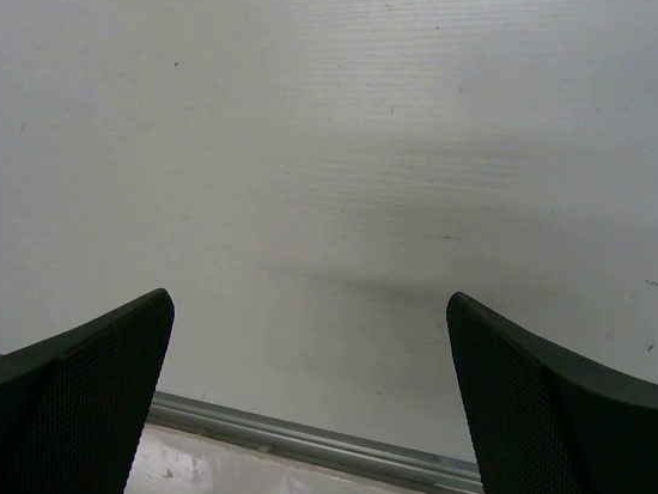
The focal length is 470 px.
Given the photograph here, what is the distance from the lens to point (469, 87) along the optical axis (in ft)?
0.794

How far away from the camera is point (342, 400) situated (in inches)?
12.75

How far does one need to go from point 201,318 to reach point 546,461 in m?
0.286

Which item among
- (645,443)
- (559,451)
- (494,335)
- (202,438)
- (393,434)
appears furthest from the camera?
(202,438)

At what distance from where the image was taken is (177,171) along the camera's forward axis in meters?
0.303

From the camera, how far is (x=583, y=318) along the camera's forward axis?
262 mm

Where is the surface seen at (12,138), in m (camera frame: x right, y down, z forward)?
(-0.225, -0.078, 0.330)

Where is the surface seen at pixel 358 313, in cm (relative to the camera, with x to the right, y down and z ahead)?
(1.9, 4.3, 30.0)

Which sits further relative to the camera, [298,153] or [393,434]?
[393,434]

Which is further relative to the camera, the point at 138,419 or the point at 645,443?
the point at 138,419

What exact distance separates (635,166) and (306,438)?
274 mm

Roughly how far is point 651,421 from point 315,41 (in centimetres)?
24.5

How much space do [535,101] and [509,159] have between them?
0.031 meters

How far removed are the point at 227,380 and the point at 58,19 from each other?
266 millimetres

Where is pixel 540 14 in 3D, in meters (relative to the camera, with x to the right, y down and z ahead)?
(0.102, -0.112, 0.224)

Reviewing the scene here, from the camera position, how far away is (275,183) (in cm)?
28.7

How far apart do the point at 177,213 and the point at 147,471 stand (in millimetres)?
237

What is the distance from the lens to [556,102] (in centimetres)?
23.3

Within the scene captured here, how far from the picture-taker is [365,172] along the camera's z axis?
27.0 cm

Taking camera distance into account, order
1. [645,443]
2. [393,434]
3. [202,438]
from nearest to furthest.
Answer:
[645,443], [393,434], [202,438]

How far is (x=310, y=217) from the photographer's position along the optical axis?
288mm

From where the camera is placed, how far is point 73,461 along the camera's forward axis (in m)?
0.095

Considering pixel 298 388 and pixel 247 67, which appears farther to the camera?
pixel 298 388
